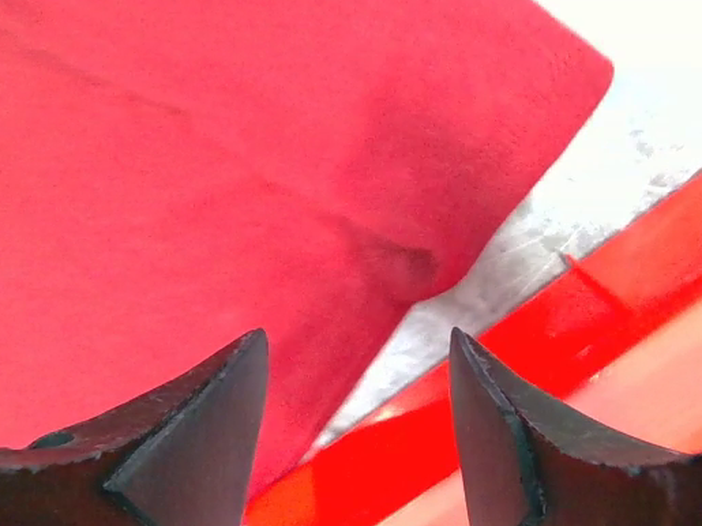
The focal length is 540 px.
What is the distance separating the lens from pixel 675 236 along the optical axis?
19.9 cm

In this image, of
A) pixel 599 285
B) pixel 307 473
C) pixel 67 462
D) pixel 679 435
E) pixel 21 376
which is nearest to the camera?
pixel 67 462

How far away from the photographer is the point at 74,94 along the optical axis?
0.600 ft

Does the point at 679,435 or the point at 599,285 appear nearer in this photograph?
the point at 599,285

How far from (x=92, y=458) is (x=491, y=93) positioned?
18.3 centimetres

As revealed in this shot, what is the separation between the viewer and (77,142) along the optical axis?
0.622 ft

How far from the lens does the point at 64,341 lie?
0.733 ft

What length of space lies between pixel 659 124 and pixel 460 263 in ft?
0.325

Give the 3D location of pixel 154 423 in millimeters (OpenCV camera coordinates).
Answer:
(-31, 25, 84)

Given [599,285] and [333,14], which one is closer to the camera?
[333,14]

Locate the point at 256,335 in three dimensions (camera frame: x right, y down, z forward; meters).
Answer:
(-0.025, 0.020, 0.144)

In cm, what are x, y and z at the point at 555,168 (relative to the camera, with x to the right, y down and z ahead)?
(8.4, -3.9, 21.8)

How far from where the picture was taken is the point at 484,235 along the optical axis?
0.745 ft

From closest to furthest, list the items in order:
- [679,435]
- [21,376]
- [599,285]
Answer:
1. [599,285]
2. [21,376]
3. [679,435]

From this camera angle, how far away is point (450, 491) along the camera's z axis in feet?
0.597

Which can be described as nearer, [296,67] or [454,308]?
[296,67]

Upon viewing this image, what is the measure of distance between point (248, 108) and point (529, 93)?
105 millimetres

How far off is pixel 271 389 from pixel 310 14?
0.514ft

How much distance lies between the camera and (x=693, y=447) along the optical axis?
0.286 m

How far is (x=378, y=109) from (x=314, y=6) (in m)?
0.041

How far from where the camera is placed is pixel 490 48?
7.64 inches

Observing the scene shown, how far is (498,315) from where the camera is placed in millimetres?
246

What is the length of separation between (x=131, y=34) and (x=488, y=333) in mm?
182
